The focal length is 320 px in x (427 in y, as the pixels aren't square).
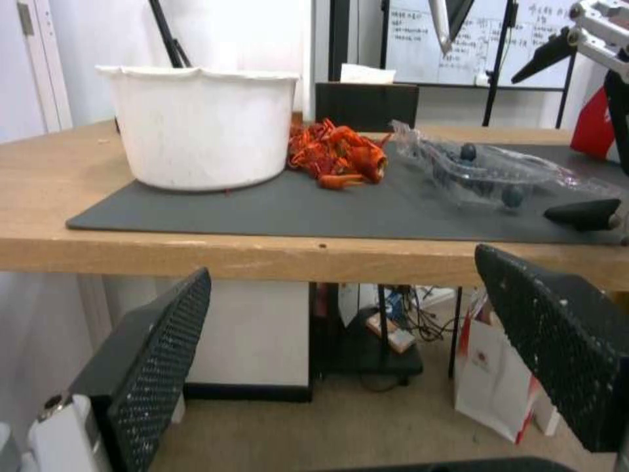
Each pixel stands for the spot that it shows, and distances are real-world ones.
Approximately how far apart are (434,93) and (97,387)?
2.996m

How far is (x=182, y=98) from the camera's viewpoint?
28.9cm

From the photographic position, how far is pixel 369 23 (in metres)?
2.406

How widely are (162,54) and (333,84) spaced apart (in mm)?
463

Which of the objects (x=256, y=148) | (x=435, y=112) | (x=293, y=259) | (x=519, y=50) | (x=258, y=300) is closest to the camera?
(x=293, y=259)

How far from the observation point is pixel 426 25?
2.293 m

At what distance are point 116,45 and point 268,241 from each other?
0.821 metres

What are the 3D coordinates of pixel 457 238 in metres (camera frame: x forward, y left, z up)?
(0.261, -0.118, 0.000)

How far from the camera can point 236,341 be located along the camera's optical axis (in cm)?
108.8

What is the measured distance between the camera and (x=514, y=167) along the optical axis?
1.061 feet

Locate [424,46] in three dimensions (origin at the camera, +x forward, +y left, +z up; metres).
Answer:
(2.338, -0.816, 1.067)

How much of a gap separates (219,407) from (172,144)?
99.9 cm

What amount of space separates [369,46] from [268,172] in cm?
240.1

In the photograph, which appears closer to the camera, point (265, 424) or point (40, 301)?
point (40, 301)

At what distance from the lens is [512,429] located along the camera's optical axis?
103.1cm

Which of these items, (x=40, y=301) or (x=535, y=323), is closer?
(x=535, y=323)

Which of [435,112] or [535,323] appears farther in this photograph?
[435,112]

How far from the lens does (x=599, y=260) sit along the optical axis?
0.240 m

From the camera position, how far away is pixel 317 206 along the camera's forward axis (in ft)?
1.025

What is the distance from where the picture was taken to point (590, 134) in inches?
20.92

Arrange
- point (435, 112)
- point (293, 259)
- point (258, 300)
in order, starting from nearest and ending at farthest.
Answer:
point (293, 259) < point (258, 300) < point (435, 112)

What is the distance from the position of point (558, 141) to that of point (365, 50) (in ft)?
6.715

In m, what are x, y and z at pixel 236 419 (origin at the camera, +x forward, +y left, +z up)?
(1.099, 0.267, -0.469)
